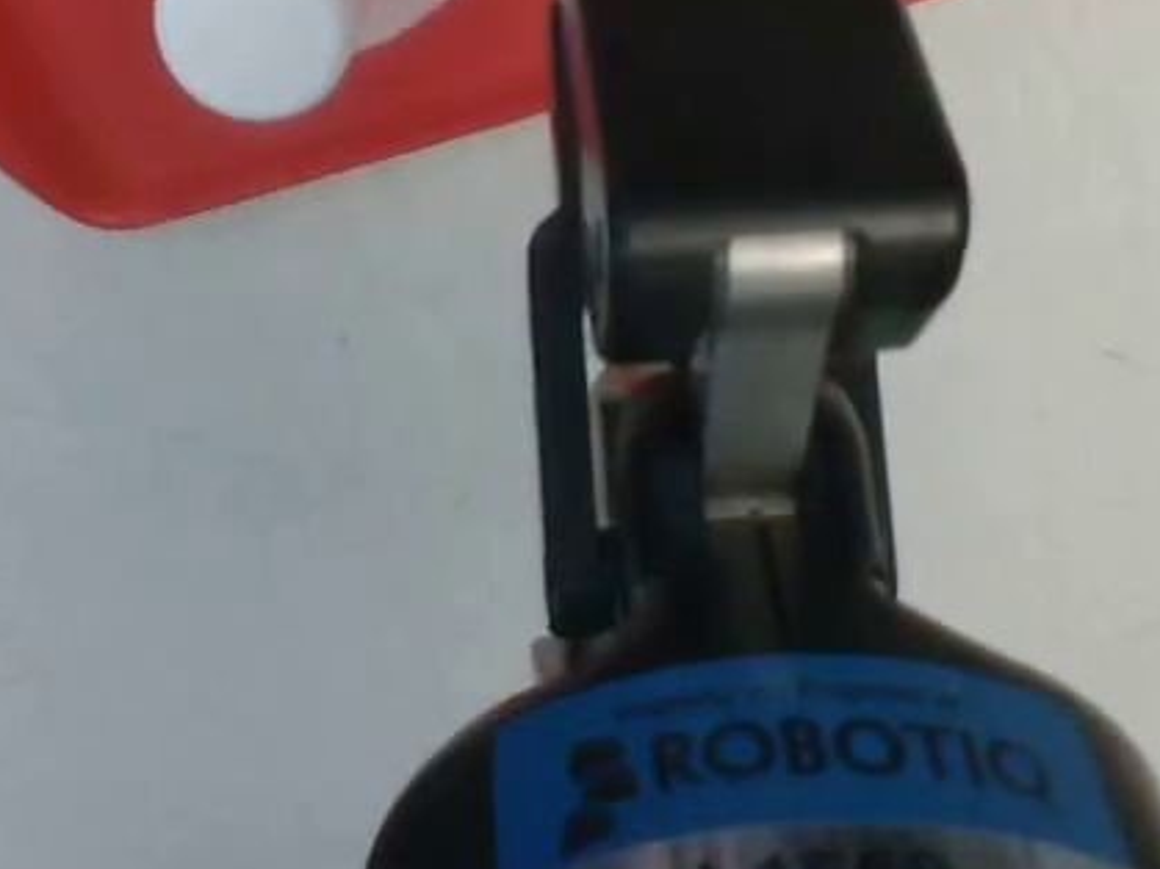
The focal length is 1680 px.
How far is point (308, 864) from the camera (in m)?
0.754
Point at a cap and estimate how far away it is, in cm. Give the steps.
Position in the image: (250, 26)
Edges: (156, 9), (355, 9)
Size in pixels = 355 - 156 = 199 px
Actual size ≈ 3.1 cm
Distance from the camera = focal length * actual size / size in pixels = 1680 * 3.1 / 199 = 26.2 cm
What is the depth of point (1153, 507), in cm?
59.6
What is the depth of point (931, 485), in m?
0.597
